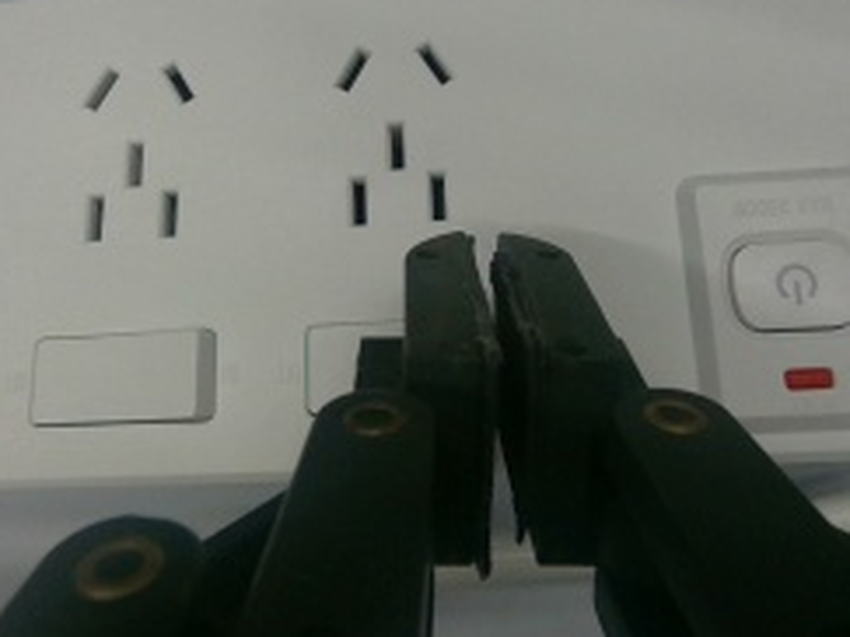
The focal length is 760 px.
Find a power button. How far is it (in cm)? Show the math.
Pixel: (795, 278)
Edge pixels: (795, 239), (795, 330)
Apparent size = 330 − 239 = 91 px
Actual size ≈ 1.3 cm
Distance = focal length × actual size ÷ apparent size = 760 × 1.3 ÷ 91 = 10.9 cm
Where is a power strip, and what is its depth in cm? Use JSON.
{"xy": [54, 215], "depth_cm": 12.6}
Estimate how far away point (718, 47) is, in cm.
12.3
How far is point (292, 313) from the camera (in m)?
0.12
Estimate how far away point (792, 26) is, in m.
0.12
